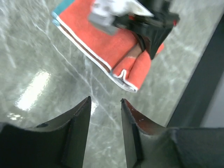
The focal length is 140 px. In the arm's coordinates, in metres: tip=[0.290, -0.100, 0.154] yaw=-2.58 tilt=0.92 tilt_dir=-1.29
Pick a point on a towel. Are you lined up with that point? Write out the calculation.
Towel: at (112, 45)
Spot straight below the gripper: (85, 92)
Gap right in the picture ≈ 0.053 m
Gap up in the picture ≈ 0.100 m
Picture right, in the arm's axes = (cos(yaw), sin(yaw)) = (cos(-2.58), sin(-2.58)) = (-0.846, -0.533)
Picture up, in the arm's axes = (-sin(yaw), cos(yaw)) = (0.533, -0.846)
Move = gap right · picture right + gap up · picture up = 0.053 · (-0.846, -0.533) + 0.100 · (0.533, -0.846) = (0.008, -0.113) m
New position = tip + move = (0.290, -0.100) + (0.008, -0.113) = (0.298, -0.213) m
Length of the move = √(0.008² + (-0.113)²) = 0.113 m
Lined up (within 0.02 m)? 0.113 ≥ 0.02, so no
